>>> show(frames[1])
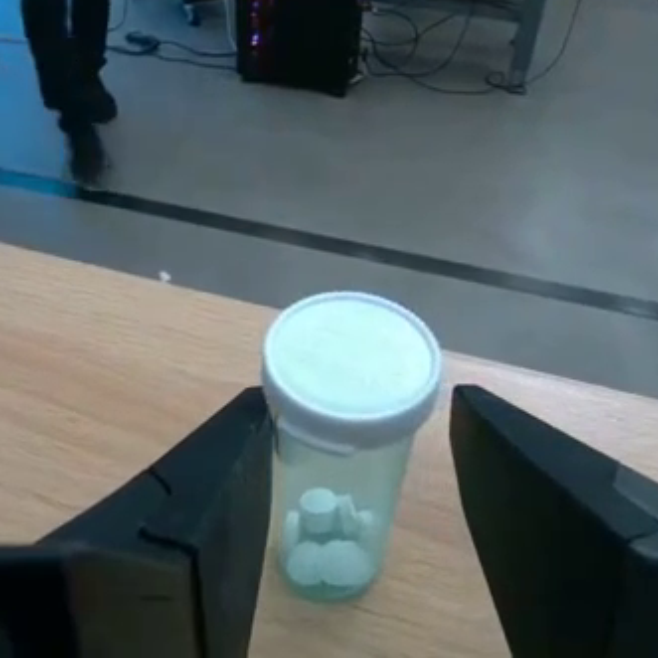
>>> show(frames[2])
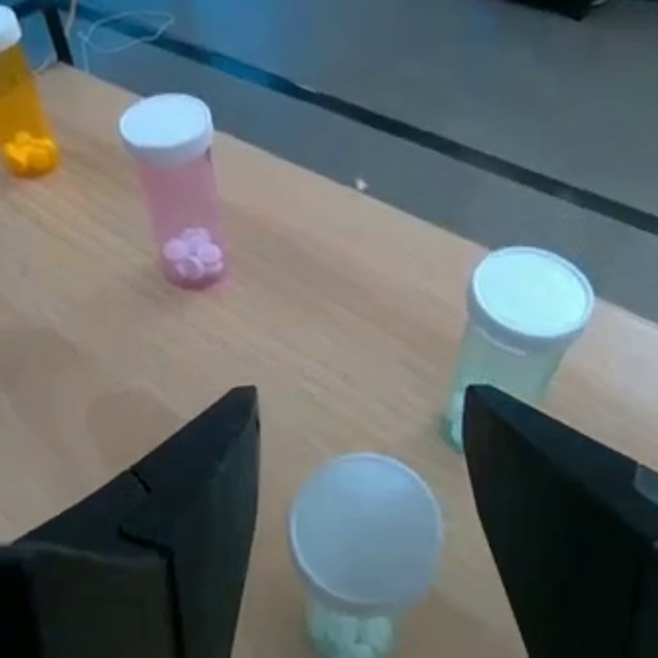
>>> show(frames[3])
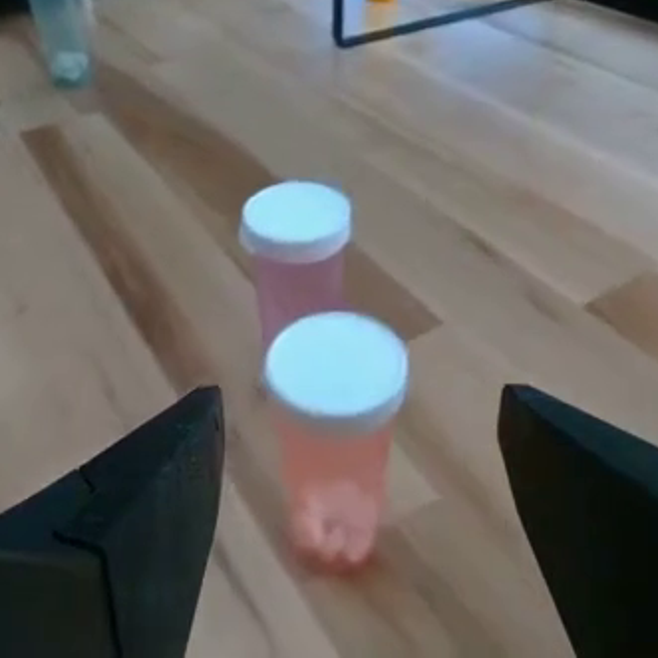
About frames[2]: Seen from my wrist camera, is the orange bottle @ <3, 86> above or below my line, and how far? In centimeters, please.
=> 5 cm up
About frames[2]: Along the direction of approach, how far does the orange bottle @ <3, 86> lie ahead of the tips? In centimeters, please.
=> 15 cm
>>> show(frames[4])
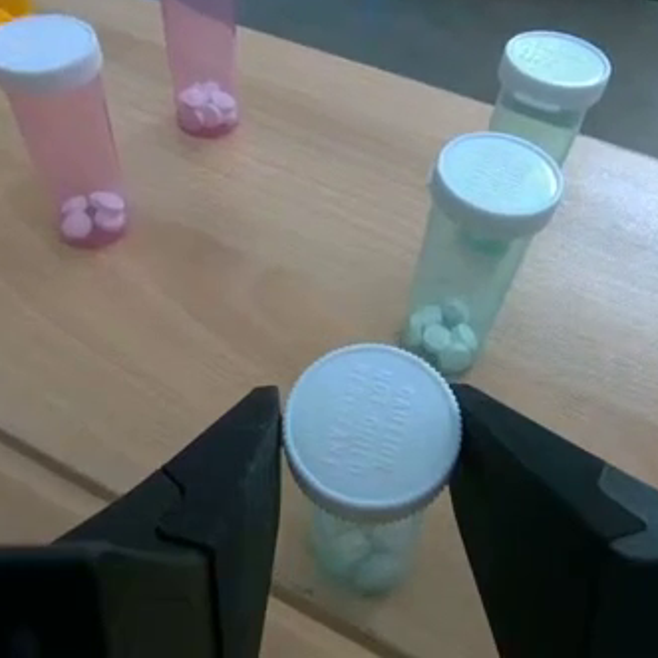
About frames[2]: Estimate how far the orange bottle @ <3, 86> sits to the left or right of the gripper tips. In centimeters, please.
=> 13 cm to the left
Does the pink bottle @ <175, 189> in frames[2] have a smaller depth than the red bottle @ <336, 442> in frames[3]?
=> No
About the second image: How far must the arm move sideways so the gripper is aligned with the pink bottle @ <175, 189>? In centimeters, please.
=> 5 cm to the left
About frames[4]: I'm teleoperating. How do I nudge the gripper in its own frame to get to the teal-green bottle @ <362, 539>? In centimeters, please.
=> 0 cm to the left, then 3 cm down, then 1 cm forward
